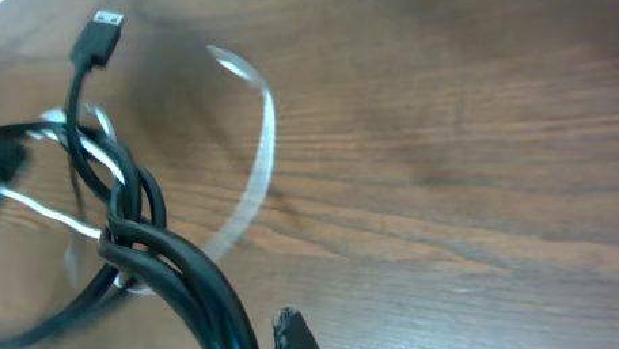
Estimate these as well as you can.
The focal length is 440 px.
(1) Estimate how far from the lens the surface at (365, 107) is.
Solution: 0.321 m
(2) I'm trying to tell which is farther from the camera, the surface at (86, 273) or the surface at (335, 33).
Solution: the surface at (86, 273)
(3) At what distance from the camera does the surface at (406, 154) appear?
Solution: 0.302 m
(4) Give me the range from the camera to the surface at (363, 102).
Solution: 0.323 m
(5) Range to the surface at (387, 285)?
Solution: 0.296 m
